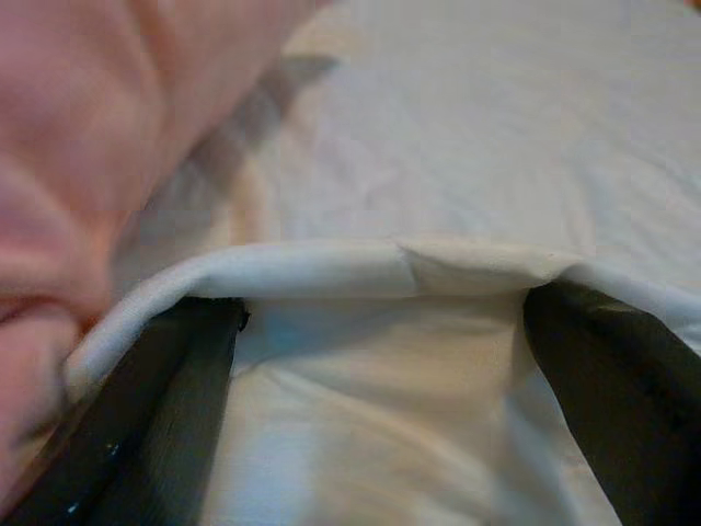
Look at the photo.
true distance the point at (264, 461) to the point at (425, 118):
27.6 cm
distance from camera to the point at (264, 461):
9.5 cm
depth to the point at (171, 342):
6.9 cm
